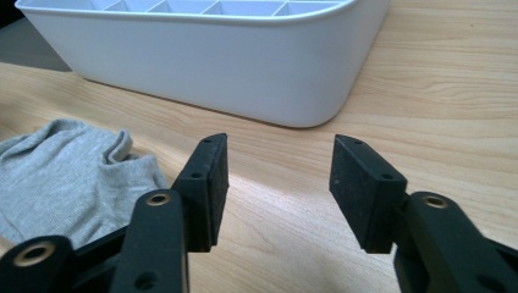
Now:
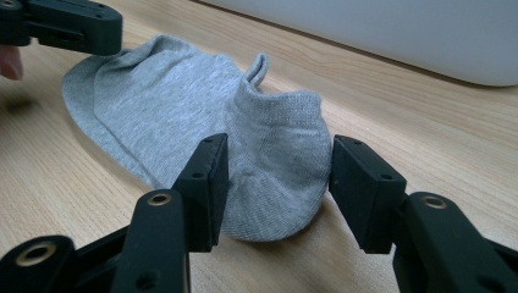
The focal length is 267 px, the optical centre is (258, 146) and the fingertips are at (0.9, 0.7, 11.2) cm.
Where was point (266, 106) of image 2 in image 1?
[111, 174]
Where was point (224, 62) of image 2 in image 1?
[105, 137]
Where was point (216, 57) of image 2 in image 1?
[100, 133]
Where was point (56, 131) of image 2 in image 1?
out of view
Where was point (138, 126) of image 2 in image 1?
[23, 201]
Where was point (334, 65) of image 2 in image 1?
[199, 125]
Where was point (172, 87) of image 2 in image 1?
[63, 163]
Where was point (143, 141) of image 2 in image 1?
[24, 212]
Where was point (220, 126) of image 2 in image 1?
[91, 191]
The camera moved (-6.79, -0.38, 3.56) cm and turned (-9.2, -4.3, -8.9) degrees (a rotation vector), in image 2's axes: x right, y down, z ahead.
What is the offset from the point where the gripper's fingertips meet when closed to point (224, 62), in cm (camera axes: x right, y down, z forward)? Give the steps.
Same point in image 1: (105, 137)
Lens distortion: small
Corrected for the turn = (105, 137) rotated by (9.2, 4.3, 8.9) degrees = (134, 73)
Disparity in x = 134 − 224 = -90 px
Pixels from centre = 134 − 258 = -124 px
Depth = (focal length × move right − pixels from centre × move ahead) / disparity = (267 × (-6.79) − (-124) × 3.56) / (-90) = (-1812.93 − (-441.44)) / (-90) = -1371.49 / (-90) = 15.2 cm
Right of the camera = (x − centre x) × depth / focal length = (224 − 258) × 15.2 / 267 = -1.9 cm
Down from the camera = (y − centre y) × depth / focal length = (62 − 146) × 15.2 / 267 = -4.8 cm
Offset = (right, down, depth) − fingertips = (-1.9, -4.8, 15.2) − (0.9, 0.7, 11.2) = (-2.8, -5.5, 4.0) cm
Is that point where the fingertips would close? no
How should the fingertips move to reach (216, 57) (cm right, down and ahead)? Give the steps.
Same point in image 1: (100, 133)
Lens distortion: small
Corrected for the turn = (100, 133) rotated by (9.2, 4.3, 8.9) degrees = (129, 68)
Disparity in x = 129 − 216 = -87 px
Pixels from centre = 129 − 258 = -129 px
Depth = (focal length × move right − pixels from centre × move ahead) / disparity = (267 × (-6.79) − (-129) × 3.56) / (-87) = (-1812.93 − (-459.24)) / (-87) = -1353.69 / (-87) = 15.6 cm
Right of the camera = (x − centre x) × depth / focal length = (216 − 258) × 15.6 / 267 = -2.5 cm
Down from the camera = (y − centre y) × depth / focal length = (57 − 146) × 15.6 / 267 = -5.2 cm
Offset = (right, down, depth) − fingertips = (-2.5, -5.2, 15.6) − (0.9, 0.7, 11.2) = (-3.4, -5.9, 4.4) cm
Is that point where the fingertips would close? no
